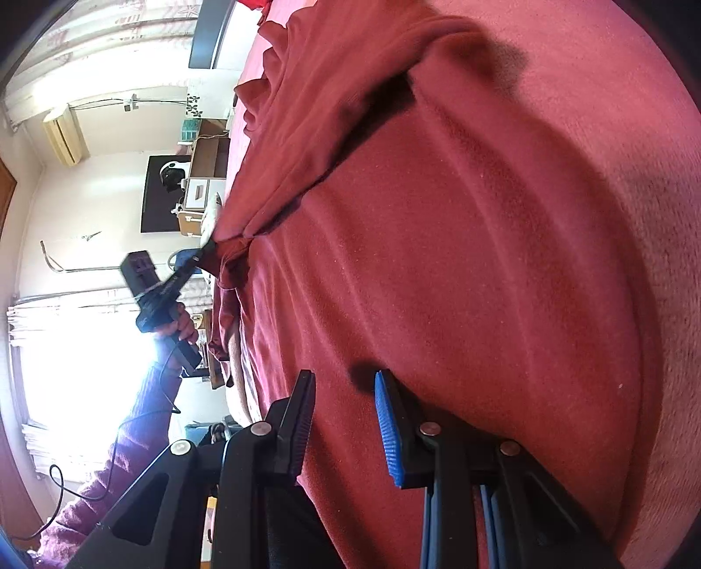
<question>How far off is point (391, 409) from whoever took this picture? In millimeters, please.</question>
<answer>89 mm</answer>
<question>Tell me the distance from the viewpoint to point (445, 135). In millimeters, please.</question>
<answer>79 mm</answer>
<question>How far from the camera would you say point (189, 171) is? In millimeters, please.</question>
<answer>1701 mm</answer>
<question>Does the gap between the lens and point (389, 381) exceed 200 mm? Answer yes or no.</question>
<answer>no</answer>
